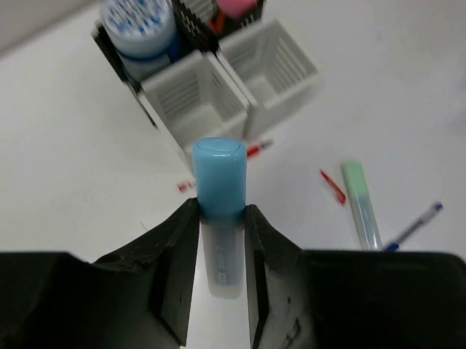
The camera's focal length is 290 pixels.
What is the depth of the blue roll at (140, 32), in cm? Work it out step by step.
True size ~ 6.1 cm
Opposite edges: (114, 46), (174, 16)
Size in pixels = sqrt((174 - 114)**2 + (46 - 16)**2) = 67 px
Distance from the camera = focal length * true size / size in pixels = 290 * 6.1 / 67 = 26.4 cm
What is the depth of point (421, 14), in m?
0.44
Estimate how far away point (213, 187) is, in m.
0.13
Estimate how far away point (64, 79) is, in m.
0.39
